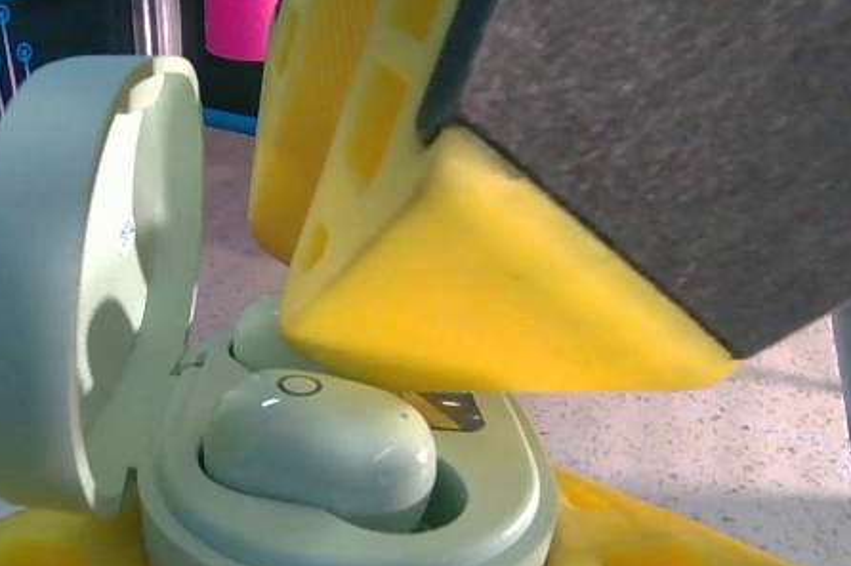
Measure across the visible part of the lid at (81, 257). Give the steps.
Actual size ≈ 3.6 cm
Endpoints: (57, 507), (102, 57)
Size in pixels = √((102 - 57)² + (507 - 57)²) = 452 px
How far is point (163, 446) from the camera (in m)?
0.07
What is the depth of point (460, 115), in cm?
4.6
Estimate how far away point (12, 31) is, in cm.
69.1
